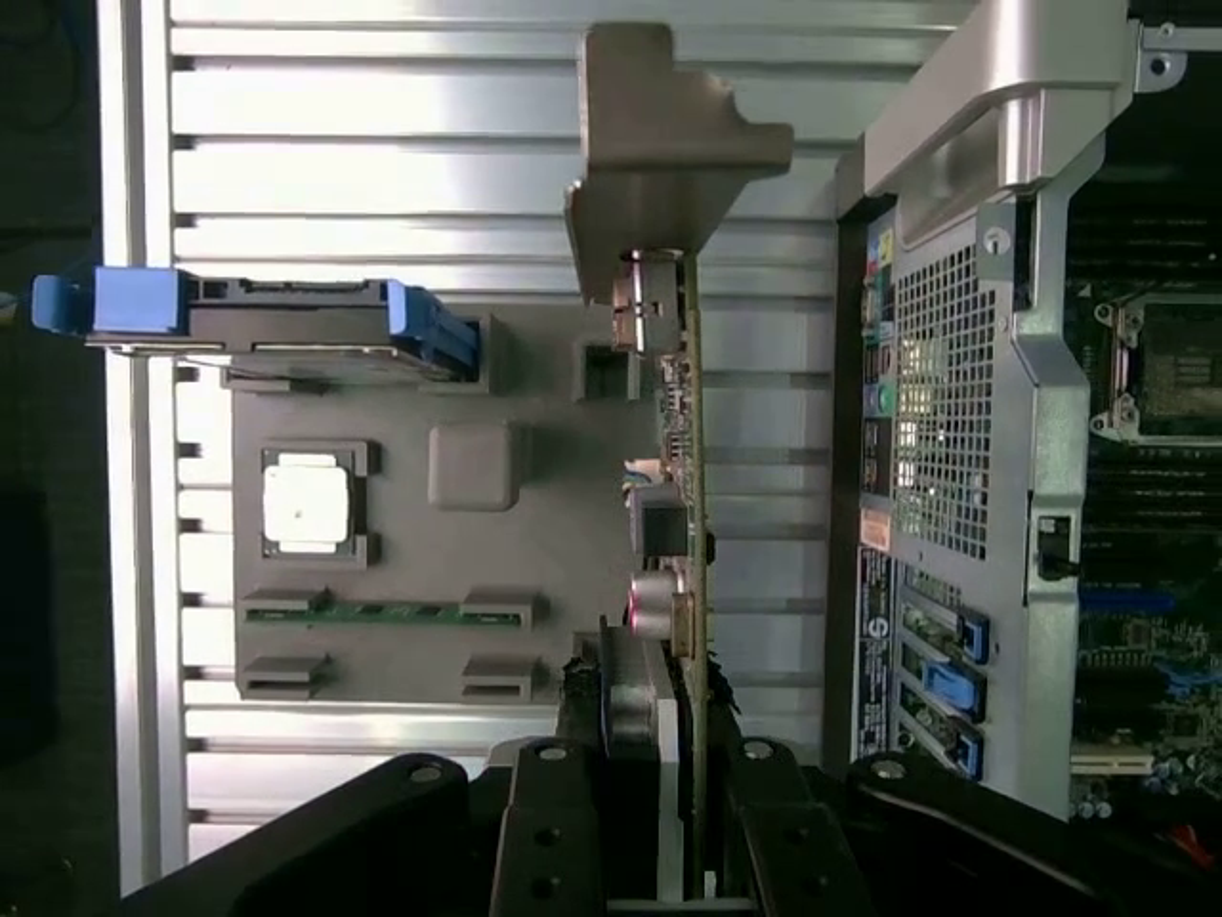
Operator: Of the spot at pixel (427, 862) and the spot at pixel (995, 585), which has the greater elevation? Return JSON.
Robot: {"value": "spot at pixel (427, 862)"}
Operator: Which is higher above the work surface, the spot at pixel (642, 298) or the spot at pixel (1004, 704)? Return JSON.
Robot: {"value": "spot at pixel (642, 298)"}
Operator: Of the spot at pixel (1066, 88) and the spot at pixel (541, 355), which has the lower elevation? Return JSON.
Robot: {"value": "spot at pixel (541, 355)"}
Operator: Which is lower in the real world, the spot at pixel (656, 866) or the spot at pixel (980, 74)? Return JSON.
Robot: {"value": "spot at pixel (980, 74)"}
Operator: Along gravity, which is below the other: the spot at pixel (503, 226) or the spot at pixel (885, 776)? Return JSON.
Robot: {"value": "spot at pixel (503, 226)"}
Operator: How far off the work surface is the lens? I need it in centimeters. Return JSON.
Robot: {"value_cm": 38.7}
